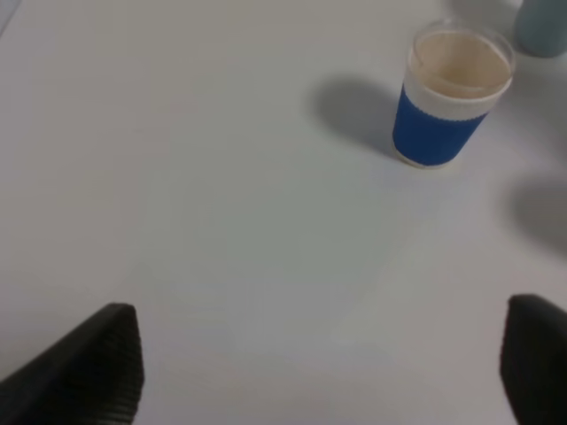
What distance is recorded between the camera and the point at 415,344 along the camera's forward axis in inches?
13.41

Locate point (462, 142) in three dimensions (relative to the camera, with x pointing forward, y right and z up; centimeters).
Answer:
(39.6, 13.1, 4.9)

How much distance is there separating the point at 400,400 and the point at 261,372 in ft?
0.272

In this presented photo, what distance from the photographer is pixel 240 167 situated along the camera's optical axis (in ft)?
1.377

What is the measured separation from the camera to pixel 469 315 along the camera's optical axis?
356mm

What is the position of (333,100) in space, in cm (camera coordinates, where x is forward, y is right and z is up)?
(46.6, 4.4, 9.4)

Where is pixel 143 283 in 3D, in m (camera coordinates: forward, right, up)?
(0.354, -0.091, -0.049)

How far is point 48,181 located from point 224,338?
183mm

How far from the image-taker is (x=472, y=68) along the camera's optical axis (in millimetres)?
379

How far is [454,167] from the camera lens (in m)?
0.430

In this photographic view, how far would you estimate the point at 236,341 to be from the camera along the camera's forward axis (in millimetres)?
334

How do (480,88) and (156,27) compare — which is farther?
(156,27)

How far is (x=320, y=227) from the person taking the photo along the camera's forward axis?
0.391 m

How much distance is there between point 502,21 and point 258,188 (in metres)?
0.315

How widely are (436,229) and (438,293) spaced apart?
0.053 meters

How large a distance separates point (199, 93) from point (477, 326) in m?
0.288

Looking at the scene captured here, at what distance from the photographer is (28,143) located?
1.390 ft

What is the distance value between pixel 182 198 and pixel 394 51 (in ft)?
0.824

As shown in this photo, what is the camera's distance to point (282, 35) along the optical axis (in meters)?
0.514
